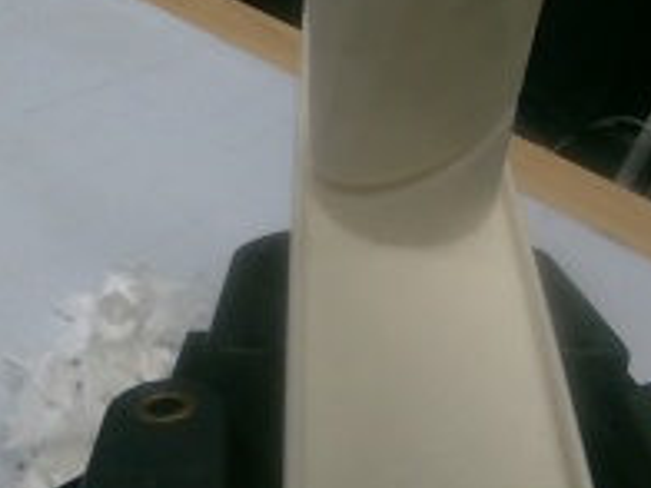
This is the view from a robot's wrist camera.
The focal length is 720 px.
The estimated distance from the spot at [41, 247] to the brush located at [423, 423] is ten inches.
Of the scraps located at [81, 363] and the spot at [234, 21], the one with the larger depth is the spot at [234, 21].
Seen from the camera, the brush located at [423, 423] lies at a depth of three inches.
